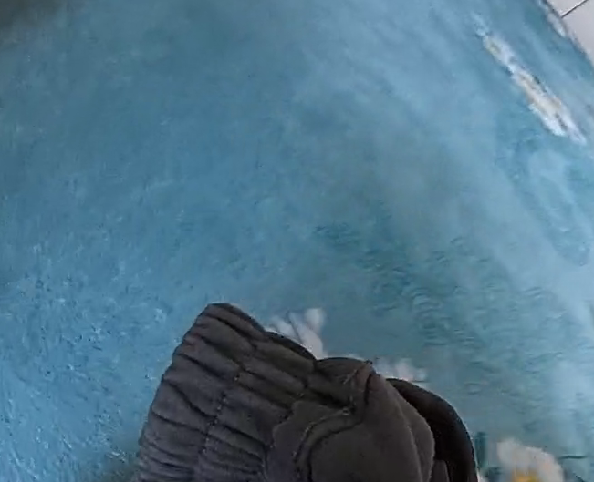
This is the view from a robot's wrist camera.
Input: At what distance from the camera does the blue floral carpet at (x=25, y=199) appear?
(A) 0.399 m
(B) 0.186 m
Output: B
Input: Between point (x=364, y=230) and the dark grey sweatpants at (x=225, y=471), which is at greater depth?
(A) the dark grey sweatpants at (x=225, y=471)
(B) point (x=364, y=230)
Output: B
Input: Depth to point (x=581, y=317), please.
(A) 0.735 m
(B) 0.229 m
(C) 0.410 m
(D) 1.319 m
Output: C
